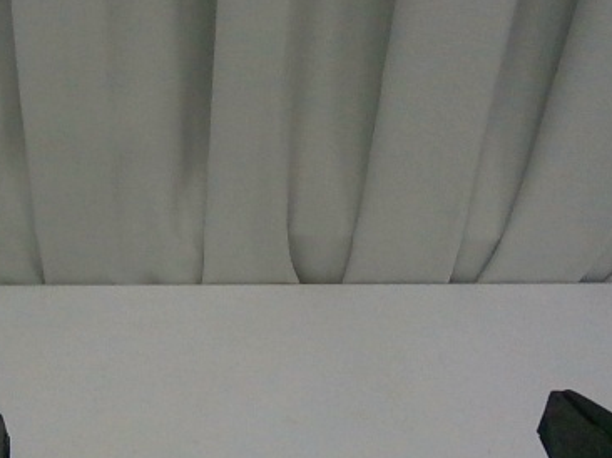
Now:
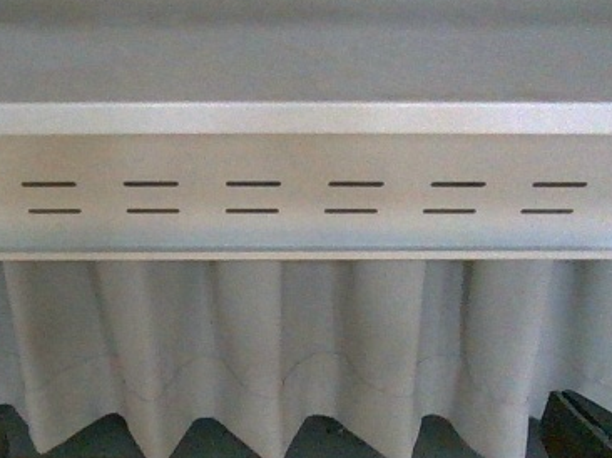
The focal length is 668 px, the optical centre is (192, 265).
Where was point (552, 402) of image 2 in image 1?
on the gripper
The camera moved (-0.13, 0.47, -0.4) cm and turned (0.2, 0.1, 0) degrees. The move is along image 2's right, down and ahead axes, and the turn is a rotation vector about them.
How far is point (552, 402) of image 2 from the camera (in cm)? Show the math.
Same point in image 1: it moves with the camera, so can't triangulate
Depth by eye ≈ 9.9 cm
